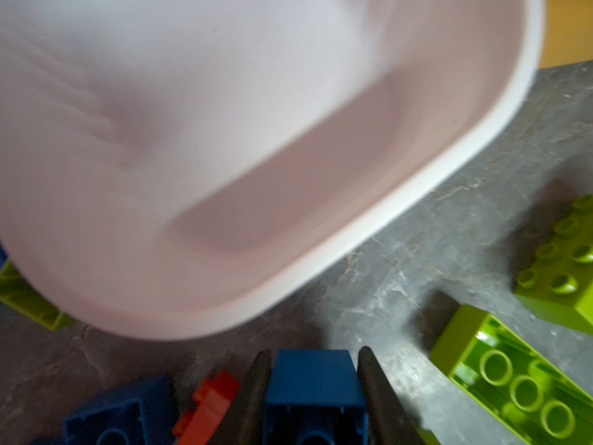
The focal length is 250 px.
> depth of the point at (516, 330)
4.8 inches or so.
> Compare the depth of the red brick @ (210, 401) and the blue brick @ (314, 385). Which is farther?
The more distant is the red brick.
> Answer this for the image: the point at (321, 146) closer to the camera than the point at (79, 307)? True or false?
False.
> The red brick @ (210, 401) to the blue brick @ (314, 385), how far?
I get 2.3 inches.
